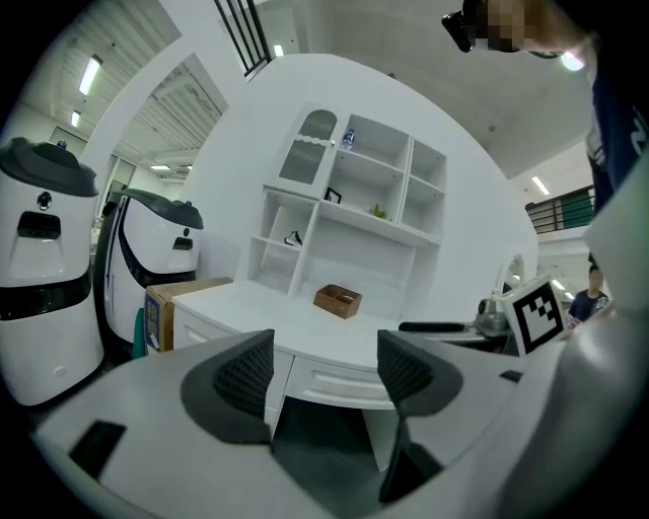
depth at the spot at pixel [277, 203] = 856 millimetres
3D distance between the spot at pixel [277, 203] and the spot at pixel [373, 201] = 613 millimetres
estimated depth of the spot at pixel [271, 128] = 1046 millimetres
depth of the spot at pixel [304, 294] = 921 millimetres
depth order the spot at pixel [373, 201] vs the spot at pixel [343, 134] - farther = the spot at pixel [373, 201]
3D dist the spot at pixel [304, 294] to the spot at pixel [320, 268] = 196 millimetres
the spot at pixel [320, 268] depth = 980 millimetres
